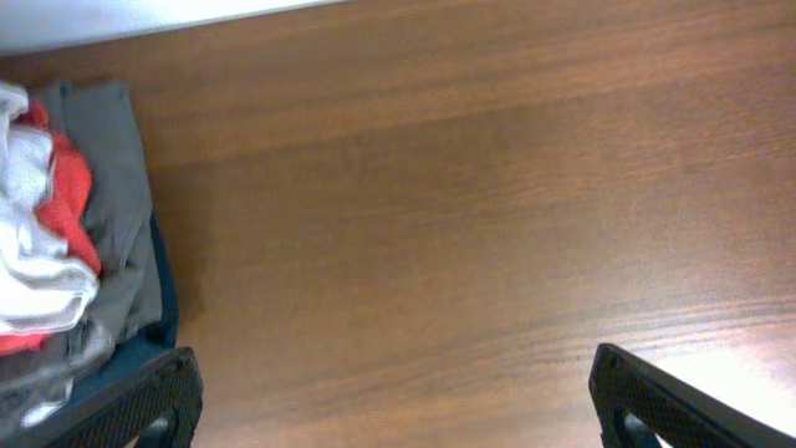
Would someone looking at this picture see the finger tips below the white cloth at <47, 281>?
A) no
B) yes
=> B
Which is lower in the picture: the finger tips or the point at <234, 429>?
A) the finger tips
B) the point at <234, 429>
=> B
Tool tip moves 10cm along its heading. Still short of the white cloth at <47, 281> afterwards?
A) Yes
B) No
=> A
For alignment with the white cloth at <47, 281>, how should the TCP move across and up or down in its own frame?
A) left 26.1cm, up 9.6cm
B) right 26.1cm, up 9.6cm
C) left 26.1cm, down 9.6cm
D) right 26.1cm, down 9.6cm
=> C
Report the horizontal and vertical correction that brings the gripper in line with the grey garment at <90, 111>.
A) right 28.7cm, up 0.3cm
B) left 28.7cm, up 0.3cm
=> B
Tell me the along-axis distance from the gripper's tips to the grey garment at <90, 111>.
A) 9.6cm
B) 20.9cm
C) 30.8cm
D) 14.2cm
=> C
